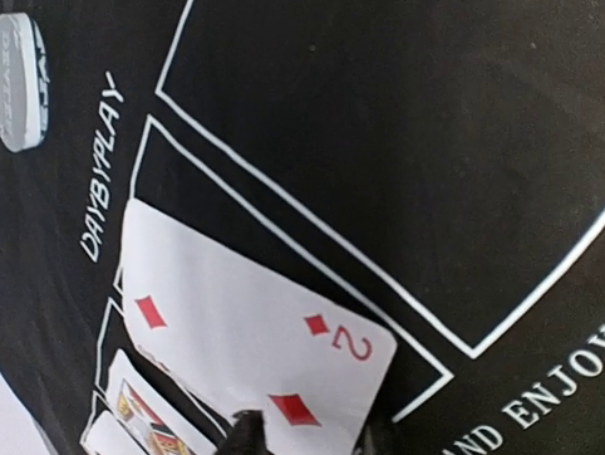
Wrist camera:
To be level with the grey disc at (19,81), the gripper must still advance 76 mm.
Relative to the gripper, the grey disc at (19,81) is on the left.
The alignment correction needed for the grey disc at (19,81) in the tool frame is 114 mm to the left and 78 mm up.
